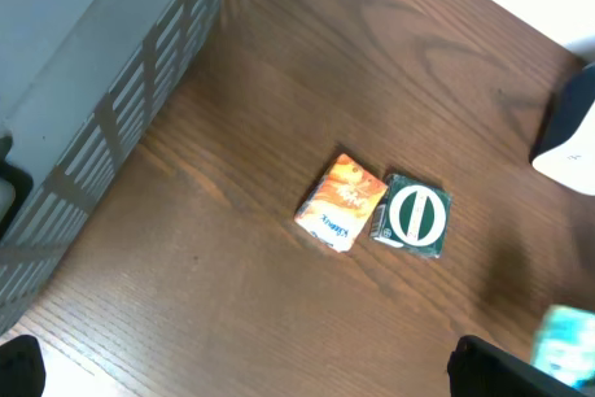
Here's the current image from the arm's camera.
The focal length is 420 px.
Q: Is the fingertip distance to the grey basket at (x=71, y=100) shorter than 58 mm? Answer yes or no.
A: no
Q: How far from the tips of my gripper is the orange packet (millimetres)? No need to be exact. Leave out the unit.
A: 288
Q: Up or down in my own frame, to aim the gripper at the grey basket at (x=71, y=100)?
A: up
